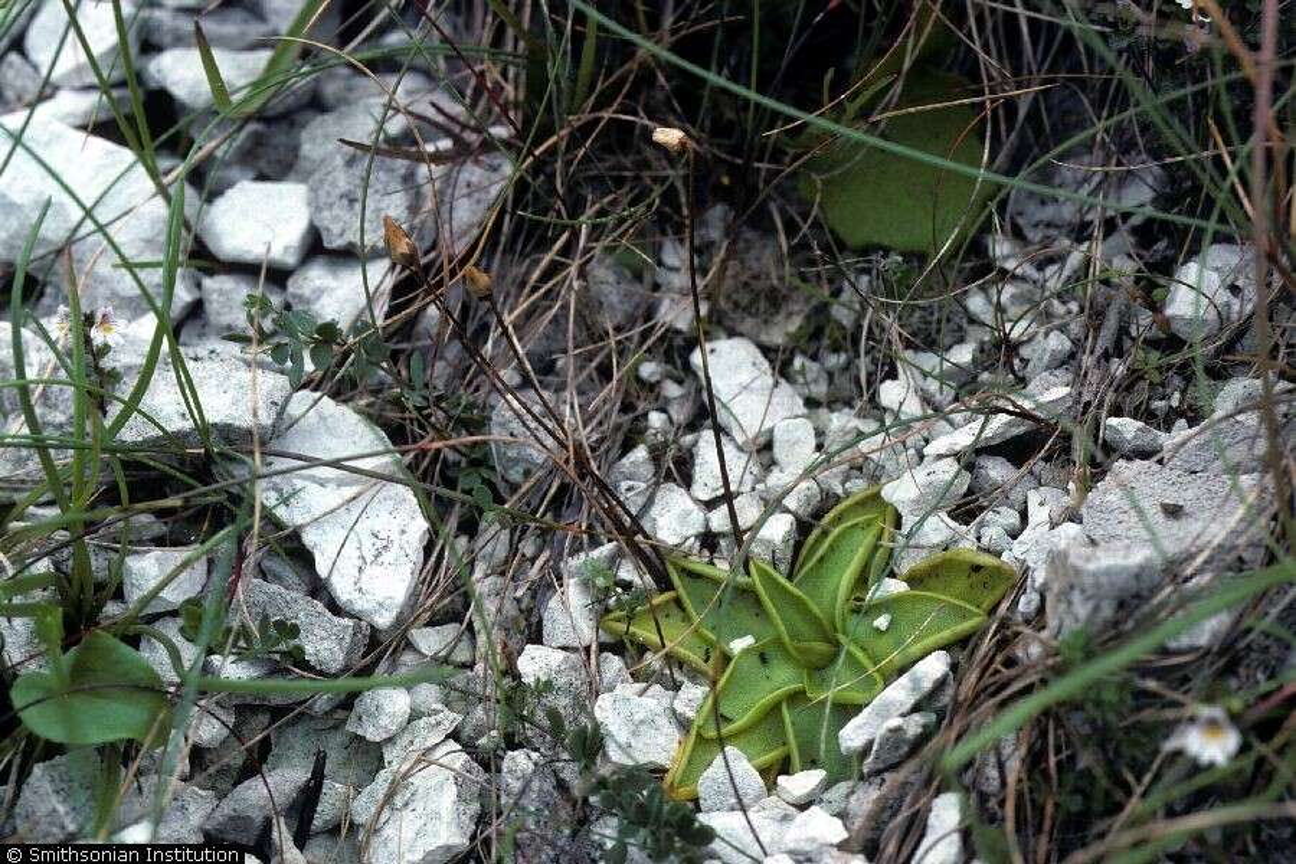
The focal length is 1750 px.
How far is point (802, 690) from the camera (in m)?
0.35
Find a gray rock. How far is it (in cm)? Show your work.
Pixel: (347, 507)
Opposite edges: (295, 395), (396, 617)
Size in pixels = sqrt((396 - 295)^2 + (617 - 395)^2) = 244 px
Real size: about 5.2 cm
Depth = focal length * real size / size in pixels = 1750 * 5.2 / 244 = 37.3 cm
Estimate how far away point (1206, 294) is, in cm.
36.7
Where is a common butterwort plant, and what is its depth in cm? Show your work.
Pixel: (808, 637)
Opposite edges: (667, 772), (998, 559)
Size in pixels = sqrt((998 - 667)^2 + (772 - 559)^2) = 394 px
Real size: about 8.0 cm
Depth = focal length * real size / size in pixels = 1750 * 8.0 / 394 = 35.5 cm
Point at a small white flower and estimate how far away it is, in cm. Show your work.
Pixel: (1207, 738)
Opposite edges: (1162, 745), (1240, 736)
Size in pixels = sqrt((1240 - 1162)^2 + (745 - 736)^2) = 79 px
Real size: about 1.3 cm
Depth = focal length * real size / size in pixels = 1750 * 1.3 / 79 = 28.8 cm
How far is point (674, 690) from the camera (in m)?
0.36
